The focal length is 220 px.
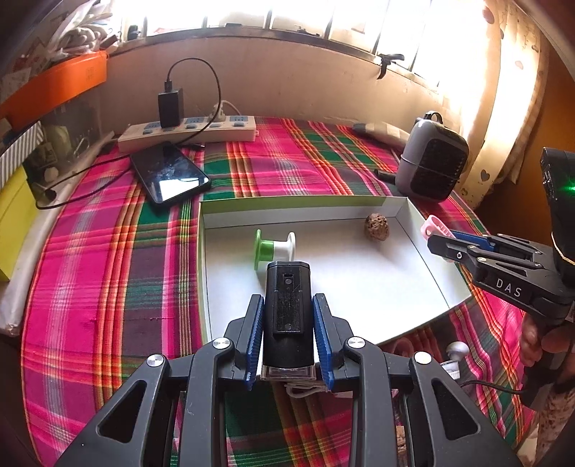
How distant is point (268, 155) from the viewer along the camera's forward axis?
32.3cm

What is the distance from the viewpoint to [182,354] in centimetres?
13.2

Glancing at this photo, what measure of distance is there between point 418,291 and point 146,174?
1.167ft

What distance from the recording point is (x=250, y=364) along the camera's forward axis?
0.071 m

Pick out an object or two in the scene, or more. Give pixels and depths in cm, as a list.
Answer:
- white tray (424,266): 22.5 cm
- black rectangular gadget (286,312): 10.5 cm

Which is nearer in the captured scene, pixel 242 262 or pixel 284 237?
pixel 242 262

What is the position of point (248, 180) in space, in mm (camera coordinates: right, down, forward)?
(-49, -81, 270)

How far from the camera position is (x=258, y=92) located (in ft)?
1.387

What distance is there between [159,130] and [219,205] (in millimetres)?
253

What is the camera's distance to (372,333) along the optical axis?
16.5 cm

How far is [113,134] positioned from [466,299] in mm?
696

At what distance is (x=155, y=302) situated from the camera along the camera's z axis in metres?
0.153

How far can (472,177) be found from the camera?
65.3cm

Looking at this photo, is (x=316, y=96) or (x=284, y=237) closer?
(x=284, y=237)

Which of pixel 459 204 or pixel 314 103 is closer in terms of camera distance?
pixel 459 204

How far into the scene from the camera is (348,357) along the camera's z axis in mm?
74

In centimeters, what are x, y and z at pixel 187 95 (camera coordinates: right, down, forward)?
(-22.5, -33.6, 37.7)

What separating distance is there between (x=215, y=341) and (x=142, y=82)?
1.765 feet
